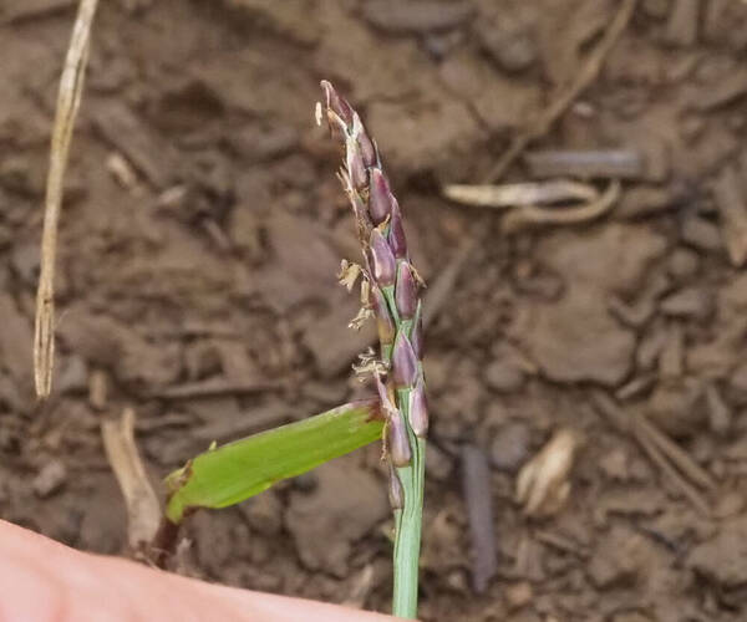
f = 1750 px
Range to the green stem at pixel (410,524), in m? Digits only. 0.114
Is the dry grass blade at pixel (521,193) nearer the camera than the purple seed cluster, or is it the reverse? purple seed cluster
How far from the camera would you say the dried leaf fragment at pixel (548,475) is, in m? Digits only. 0.153
Please tell me whether the point at (20,290) or the green leaf blade at pixel (270,457) is farther from the camera. point at (20,290)
